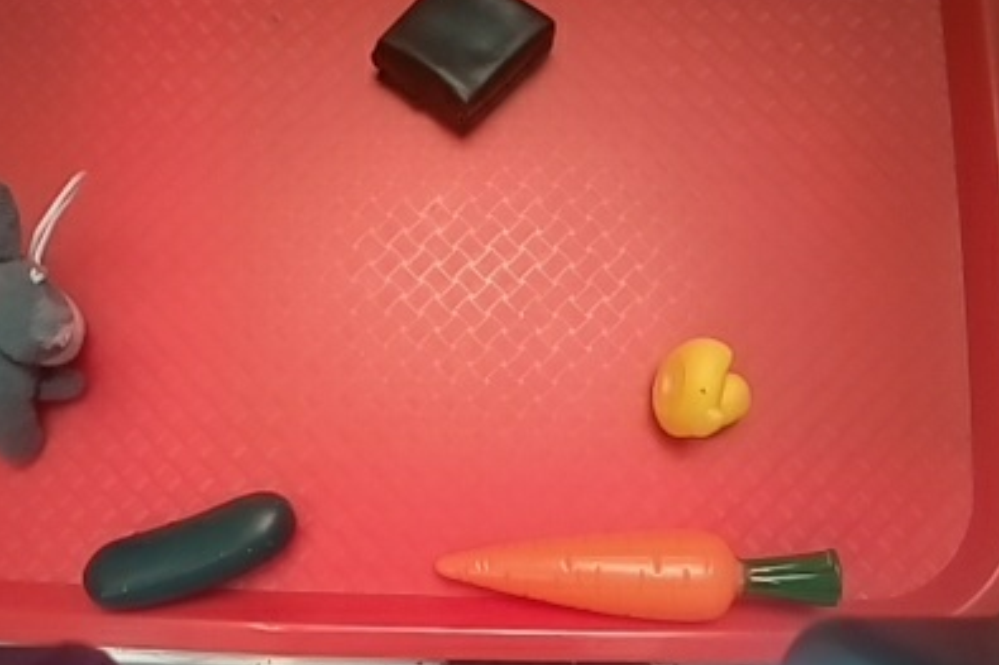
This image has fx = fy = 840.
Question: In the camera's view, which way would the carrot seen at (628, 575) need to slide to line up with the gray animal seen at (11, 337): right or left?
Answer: left

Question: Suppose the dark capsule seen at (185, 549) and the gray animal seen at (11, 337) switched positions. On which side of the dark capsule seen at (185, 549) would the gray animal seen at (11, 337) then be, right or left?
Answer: right

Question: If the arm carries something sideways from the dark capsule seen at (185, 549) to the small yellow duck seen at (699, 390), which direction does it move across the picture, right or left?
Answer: right

